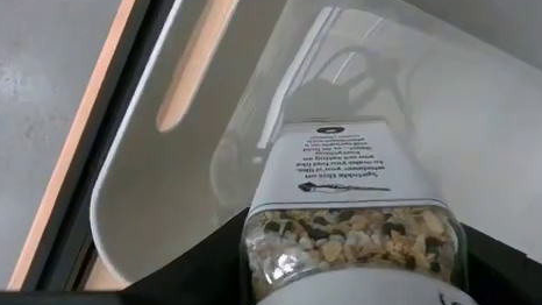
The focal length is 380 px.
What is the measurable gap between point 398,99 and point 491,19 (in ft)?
0.155

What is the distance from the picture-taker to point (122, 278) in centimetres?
10.7

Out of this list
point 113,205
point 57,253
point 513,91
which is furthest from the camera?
point 57,253

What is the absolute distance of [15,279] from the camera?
19.9cm

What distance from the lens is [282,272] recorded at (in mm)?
69

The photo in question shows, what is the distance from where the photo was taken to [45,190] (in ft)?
0.650

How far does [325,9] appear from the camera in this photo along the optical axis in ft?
0.550

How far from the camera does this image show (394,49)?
165 mm

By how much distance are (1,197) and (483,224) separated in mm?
240

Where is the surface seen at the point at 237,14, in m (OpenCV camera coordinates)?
(-0.012, -0.050, 0.137)

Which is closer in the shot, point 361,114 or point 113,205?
point 113,205

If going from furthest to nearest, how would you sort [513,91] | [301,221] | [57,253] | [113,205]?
[57,253] > [513,91] > [113,205] > [301,221]

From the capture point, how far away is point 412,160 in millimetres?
93

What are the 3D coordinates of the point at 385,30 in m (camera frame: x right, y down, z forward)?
(0.051, -0.054, 0.165)

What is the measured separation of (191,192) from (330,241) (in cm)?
11.5

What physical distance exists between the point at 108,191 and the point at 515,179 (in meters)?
0.164

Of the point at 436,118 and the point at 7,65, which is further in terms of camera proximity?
the point at 7,65

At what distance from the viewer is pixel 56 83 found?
0.193 metres

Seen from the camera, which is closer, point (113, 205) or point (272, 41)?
point (113, 205)

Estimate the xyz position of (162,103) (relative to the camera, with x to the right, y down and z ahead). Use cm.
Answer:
(-3.3, -1.5, 11.7)

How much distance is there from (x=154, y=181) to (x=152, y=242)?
2.0cm

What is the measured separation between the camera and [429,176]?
167 millimetres

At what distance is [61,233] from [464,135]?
0.645 feet
